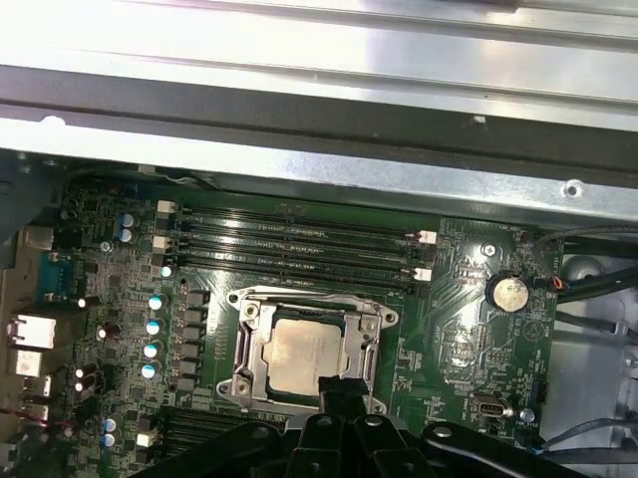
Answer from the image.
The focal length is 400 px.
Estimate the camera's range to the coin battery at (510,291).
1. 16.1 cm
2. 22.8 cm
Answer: 2
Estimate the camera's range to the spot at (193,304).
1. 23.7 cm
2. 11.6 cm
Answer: 1
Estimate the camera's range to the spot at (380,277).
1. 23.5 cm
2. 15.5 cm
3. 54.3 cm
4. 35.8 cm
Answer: 1
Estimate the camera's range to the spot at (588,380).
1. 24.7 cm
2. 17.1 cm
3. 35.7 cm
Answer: 1
